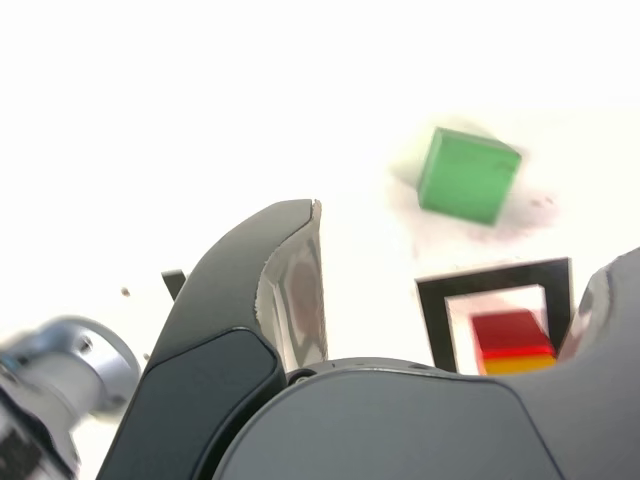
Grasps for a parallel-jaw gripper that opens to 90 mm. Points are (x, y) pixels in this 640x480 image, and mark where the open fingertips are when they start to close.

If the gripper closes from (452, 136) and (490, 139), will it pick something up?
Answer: No

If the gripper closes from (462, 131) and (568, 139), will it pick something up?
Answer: No

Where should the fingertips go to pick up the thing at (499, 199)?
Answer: [[406, 159], [515, 183]]

